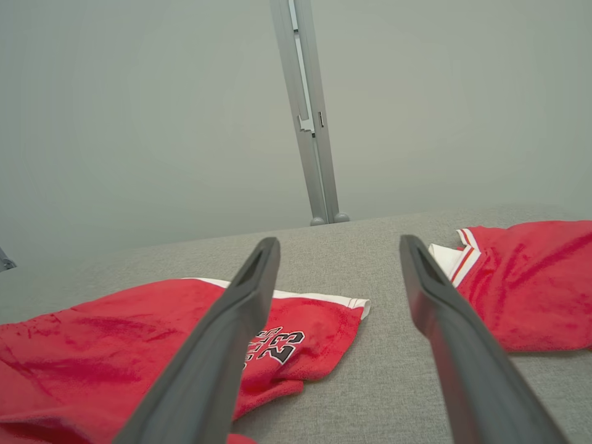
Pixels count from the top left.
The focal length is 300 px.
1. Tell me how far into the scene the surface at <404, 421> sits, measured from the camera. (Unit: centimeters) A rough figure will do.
Estimated at 20 centimeters.
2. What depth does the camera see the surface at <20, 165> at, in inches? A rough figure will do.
34 inches, roughly.
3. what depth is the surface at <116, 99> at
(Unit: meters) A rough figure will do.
It's roughly 0.74 meters from the lens.
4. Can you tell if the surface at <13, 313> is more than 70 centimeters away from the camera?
No
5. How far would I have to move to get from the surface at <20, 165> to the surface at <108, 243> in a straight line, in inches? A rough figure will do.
About 12 inches, straight-line.
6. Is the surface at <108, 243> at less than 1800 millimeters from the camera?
Yes
